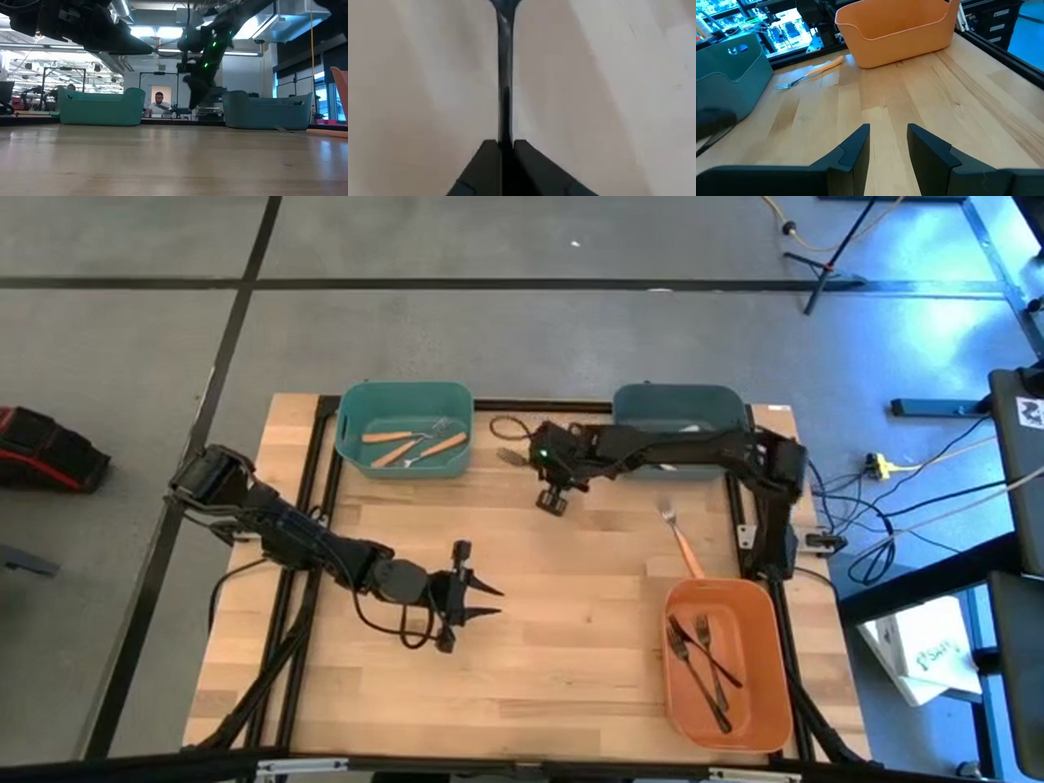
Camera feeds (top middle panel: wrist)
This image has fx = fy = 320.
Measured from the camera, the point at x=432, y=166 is 0.148 metres away.
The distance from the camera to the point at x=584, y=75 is 0.178 metres.
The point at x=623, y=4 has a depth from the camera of 0.190 metres.
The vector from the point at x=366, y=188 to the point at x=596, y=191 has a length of 0.115 metres.
